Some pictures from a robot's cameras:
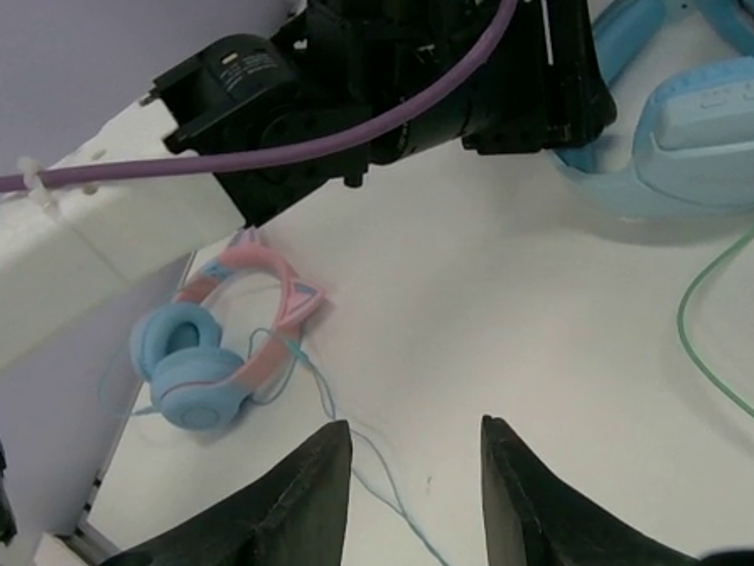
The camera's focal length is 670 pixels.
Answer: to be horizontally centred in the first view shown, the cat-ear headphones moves right.
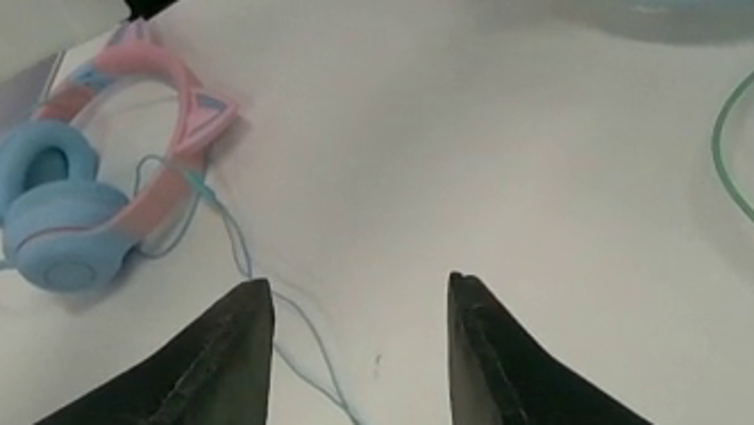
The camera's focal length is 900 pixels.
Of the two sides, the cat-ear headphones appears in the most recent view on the left.
